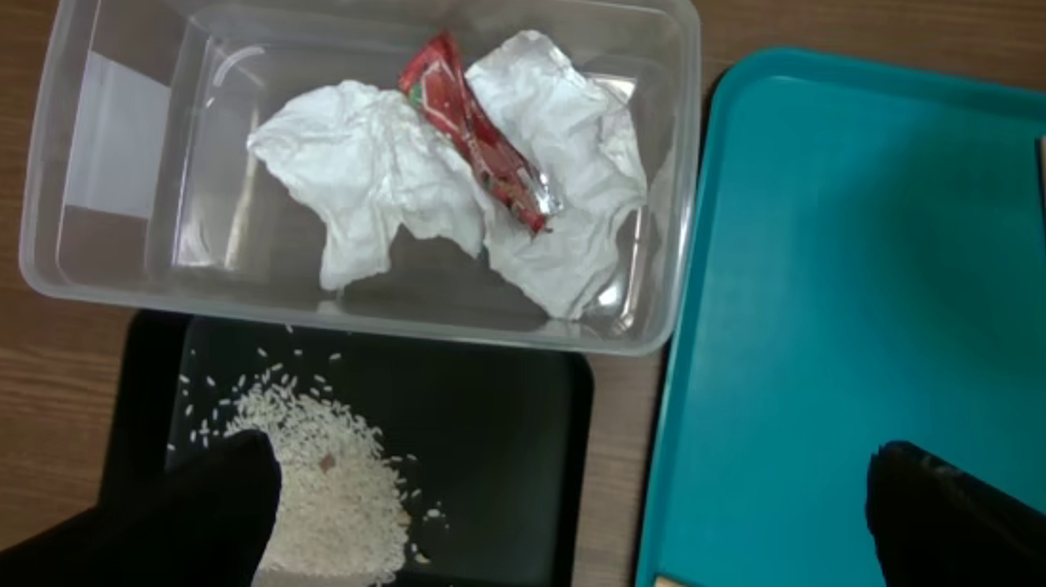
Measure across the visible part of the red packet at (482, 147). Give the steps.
Real size ≈ 12.6 cm
Edges: (420, 53), (538, 231)
Size in the image = sqrt((538 - 420)^2 + (231 - 53)^2) = 214 px
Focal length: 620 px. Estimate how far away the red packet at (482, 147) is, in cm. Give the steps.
Distance = focal length * real size / size in the image = 620 * 12.6 / 214 = 36.5 cm
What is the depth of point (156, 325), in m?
0.372
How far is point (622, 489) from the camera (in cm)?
39.2
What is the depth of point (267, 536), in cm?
9.4
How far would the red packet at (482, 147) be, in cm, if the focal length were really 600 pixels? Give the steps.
Distance = focal length * real size / size in the image = 600 * 12.6 / 214 = 35.3 cm
